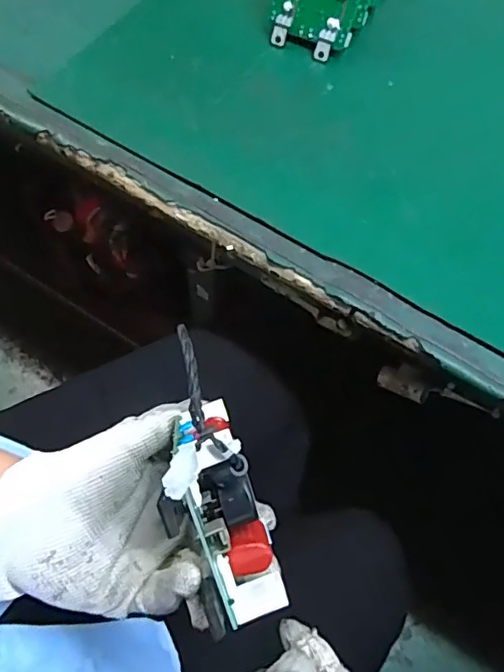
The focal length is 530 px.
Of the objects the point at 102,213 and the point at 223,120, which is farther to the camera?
the point at 102,213

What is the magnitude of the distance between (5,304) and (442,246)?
97.4 cm

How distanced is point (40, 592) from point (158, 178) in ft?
1.05

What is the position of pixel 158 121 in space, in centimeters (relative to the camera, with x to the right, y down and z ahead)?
(-8.6, -19.9, 47.5)

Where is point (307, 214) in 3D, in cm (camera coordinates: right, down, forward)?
(5.0, -10.9, 46.2)

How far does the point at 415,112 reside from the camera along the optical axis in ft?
1.68

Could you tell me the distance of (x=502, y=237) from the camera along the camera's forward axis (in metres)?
0.46

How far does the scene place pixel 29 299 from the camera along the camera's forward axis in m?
1.12

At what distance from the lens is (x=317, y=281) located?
424 millimetres

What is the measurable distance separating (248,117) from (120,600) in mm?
415

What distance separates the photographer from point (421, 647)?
996mm

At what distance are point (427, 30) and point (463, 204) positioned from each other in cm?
23.9

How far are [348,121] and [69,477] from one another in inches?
16.18

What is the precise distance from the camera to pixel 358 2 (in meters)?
0.50

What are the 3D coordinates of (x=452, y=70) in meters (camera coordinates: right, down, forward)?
(0.215, -0.286, 0.543)

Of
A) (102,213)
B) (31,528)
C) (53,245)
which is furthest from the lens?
(53,245)

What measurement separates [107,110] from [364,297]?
29.0 cm

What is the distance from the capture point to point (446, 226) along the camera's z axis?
46.2cm

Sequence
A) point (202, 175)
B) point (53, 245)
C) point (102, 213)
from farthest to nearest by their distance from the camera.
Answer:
point (53, 245), point (102, 213), point (202, 175)

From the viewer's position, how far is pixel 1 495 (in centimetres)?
26.0

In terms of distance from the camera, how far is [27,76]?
19.15 inches

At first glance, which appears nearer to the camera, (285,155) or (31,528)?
(31,528)
